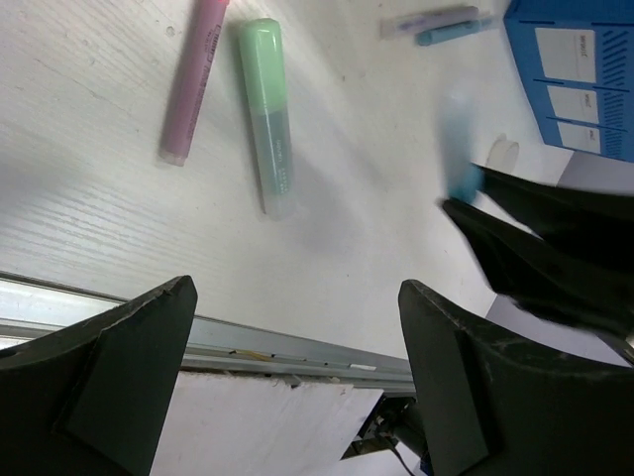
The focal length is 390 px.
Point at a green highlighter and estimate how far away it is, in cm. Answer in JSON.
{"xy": [269, 109], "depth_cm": 21.7}
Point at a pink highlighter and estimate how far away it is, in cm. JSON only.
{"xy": [193, 79], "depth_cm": 18.8}
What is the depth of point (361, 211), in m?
0.341
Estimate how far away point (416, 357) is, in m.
0.125
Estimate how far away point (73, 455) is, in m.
0.077
